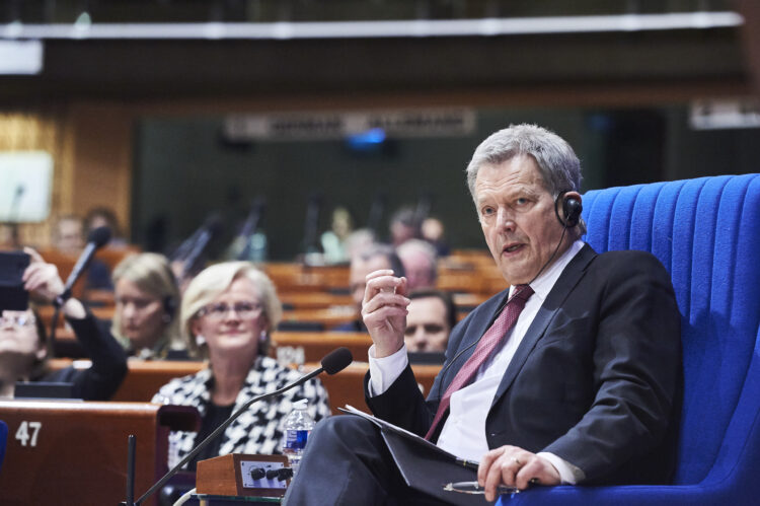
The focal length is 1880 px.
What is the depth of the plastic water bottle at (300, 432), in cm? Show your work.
Edge pixels: (307, 399), (295, 474)
True size ≈ 18.1 cm
Size in pixels = √((307 − 295)² + (474 − 399)²) = 76 px
Distance = focal length × true size / size in pixels = 1880 × 18.1 / 76 = 447.7 cm
